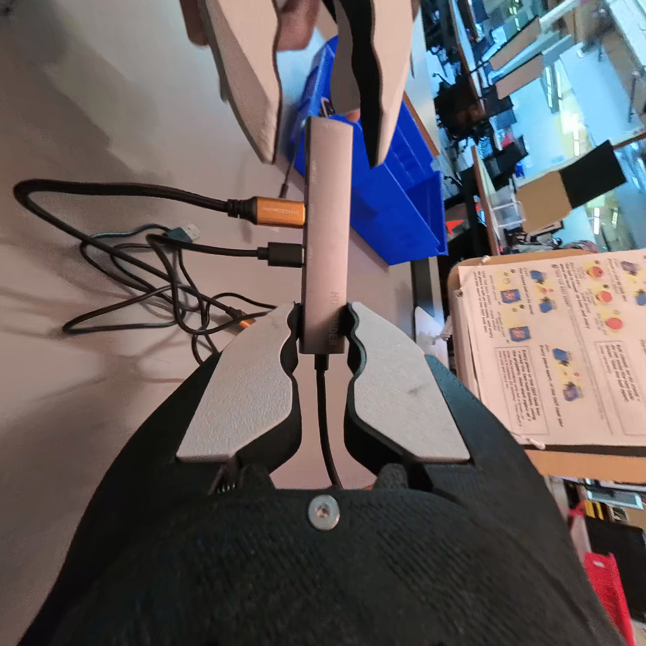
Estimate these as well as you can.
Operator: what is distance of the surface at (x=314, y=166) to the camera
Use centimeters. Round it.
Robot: 12
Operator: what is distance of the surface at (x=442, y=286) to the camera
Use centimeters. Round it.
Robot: 218
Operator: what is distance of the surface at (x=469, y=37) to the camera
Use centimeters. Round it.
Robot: 337
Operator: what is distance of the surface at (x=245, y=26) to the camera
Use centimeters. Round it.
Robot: 9
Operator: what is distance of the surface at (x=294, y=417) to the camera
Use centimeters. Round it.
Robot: 7
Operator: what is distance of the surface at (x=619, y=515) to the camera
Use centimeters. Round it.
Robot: 265
